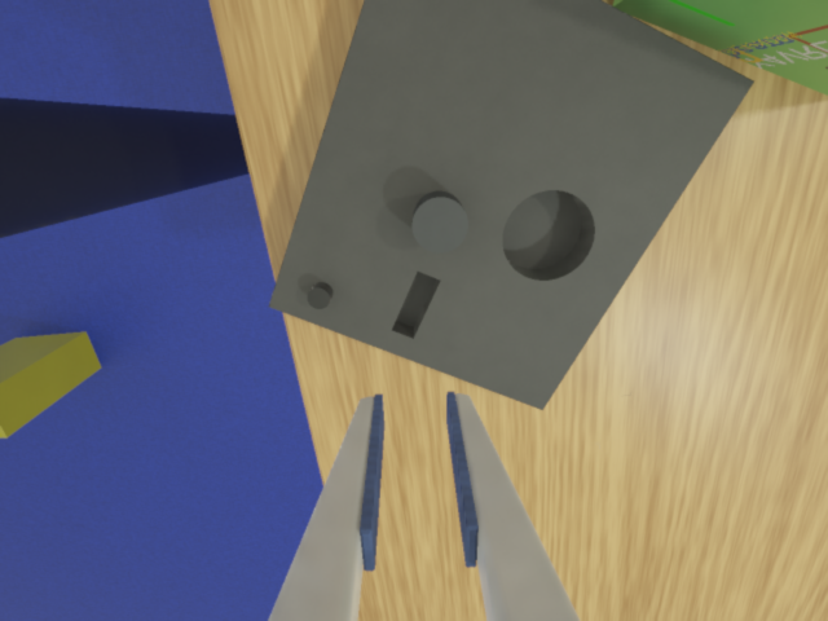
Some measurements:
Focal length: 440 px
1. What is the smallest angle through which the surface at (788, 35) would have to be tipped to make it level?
90 degrees
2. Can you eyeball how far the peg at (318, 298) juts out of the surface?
0.8 centimeters
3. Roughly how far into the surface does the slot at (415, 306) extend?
1.3 centimeters
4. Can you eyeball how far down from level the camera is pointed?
67 degrees
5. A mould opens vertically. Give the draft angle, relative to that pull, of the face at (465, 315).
90 degrees
